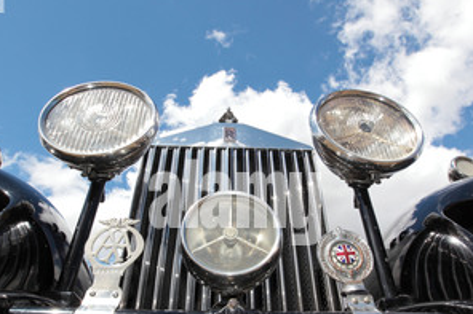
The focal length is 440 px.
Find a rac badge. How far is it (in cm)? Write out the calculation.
Position in the image: (345, 257)
Endpoints: (325, 235), (365, 278)
Apparent size = √((365 − 325)² + (278 − 235)²) = 59 px
Actual size ≈ 10.2 cm
Distance from the camera = focal length × actual size / apparent size = 440 × 10.2 / 59 = 76.1 cm
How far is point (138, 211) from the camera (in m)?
1.054
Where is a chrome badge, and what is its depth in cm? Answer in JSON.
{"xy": [107, 274], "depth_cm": 70.4}
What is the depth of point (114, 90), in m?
0.953
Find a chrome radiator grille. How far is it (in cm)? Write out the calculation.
Position in the image: (200, 180)
Endpoints: (146, 246), (325, 222)
Apparent size = √((325 − 146)² + (246 − 222)²) = 181 px
Actual size ≈ 43.8 cm
Distance from the camera = focal length × actual size / apparent size = 440 × 43.8 / 181 = 106.5 cm
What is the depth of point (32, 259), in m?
0.815
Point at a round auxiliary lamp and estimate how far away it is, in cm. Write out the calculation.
Position in the image: (230, 241)
Endpoints: (218, 193), (243, 290)
Apparent size = √((243 − 218)² + (290 − 193)²) = 100 px
Actual size ≈ 16.1 cm
Distance from the camera = focal length × actual size / apparent size = 440 × 16.1 / 100 = 70.8 cm
